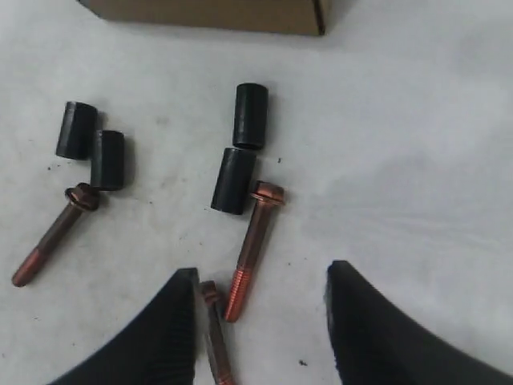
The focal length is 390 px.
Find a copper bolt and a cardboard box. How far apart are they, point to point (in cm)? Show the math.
Copper bolt: at (269, 196), depth ≈ 20.7 cm
Cardboard box: at (284, 16), depth ≈ 21.1 cm
Gap across the image ≈ 9.6 cm
Depth gap = 21.1 − 20.7 = 0.4 cm
Total distance = √(gap across the image² + depth gap²) = √(9.6² + 0.4²) = 9.6 cm
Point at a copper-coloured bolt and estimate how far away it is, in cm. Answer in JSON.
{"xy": [216, 348], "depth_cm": 20.4}
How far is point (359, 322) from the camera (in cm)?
8.7
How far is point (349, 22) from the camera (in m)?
0.229
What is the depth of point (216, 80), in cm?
24.0
